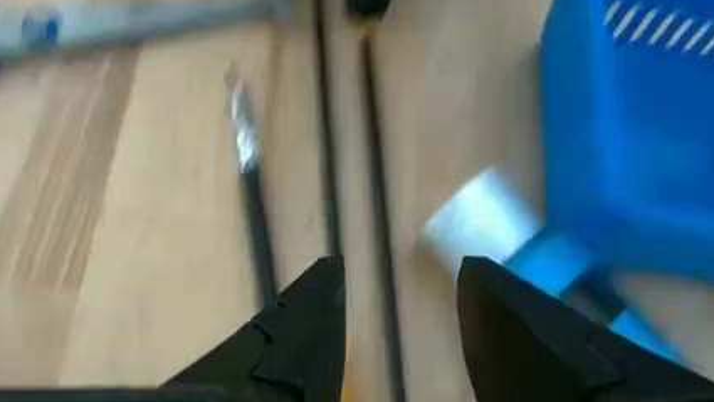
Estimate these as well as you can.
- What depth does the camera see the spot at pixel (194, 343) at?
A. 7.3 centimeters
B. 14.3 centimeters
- B. 14.3 centimeters
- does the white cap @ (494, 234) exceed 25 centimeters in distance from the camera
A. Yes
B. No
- B. No
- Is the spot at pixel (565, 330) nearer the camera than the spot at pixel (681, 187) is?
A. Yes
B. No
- A. Yes
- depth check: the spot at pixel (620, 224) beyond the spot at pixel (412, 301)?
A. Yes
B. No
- B. No
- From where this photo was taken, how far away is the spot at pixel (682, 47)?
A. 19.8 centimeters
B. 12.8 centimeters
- A. 19.8 centimeters
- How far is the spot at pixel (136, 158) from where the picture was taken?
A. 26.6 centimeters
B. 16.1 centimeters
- B. 16.1 centimeters
